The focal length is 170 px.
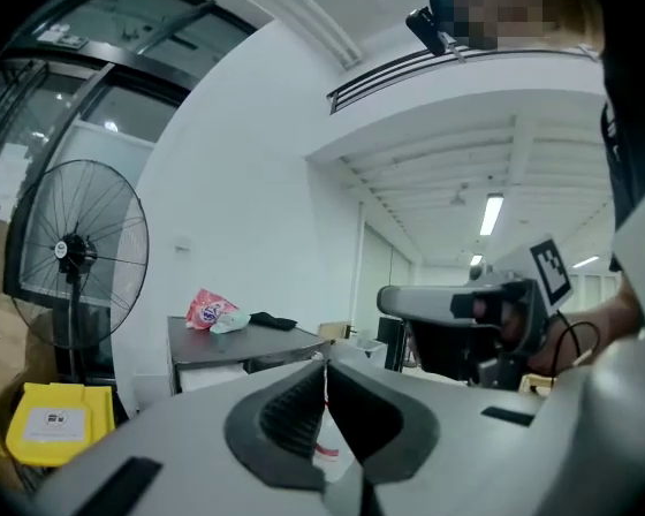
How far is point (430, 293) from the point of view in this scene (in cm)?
11.3

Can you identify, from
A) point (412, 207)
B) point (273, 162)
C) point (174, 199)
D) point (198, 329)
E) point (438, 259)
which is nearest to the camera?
point (198, 329)

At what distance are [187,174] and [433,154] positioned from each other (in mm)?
2348

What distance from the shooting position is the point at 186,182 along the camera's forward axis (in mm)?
932

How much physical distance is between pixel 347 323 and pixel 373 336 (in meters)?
1.32

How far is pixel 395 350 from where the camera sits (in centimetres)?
226.7

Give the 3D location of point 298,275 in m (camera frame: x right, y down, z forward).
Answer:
(-0.226, 0.170, 1.635)

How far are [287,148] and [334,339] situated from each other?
6.885 ft

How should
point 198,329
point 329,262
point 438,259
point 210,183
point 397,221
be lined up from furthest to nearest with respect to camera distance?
point 438,259
point 397,221
point 329,262
point 210,183
point 198,329

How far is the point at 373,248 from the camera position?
3078 millimetres

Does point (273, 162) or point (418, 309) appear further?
point (273, 162)

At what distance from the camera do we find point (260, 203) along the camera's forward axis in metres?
1.36

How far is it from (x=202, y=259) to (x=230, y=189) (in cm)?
55.5

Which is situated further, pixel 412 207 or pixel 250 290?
pixel 412 207

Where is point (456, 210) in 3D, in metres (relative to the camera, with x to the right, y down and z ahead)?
(2.222, -0.832, 2.442)

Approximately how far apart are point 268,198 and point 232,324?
1114 mm

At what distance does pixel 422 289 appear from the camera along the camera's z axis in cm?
11.7

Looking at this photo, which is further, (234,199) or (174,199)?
(234,199)

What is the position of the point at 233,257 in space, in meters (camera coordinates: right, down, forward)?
(-0.648, -0.011, 1.179)

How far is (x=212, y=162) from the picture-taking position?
41.64 inches

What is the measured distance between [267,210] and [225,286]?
703 mm

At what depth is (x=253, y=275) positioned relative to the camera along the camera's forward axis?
4.248 feet

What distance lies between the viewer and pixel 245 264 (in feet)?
4.09
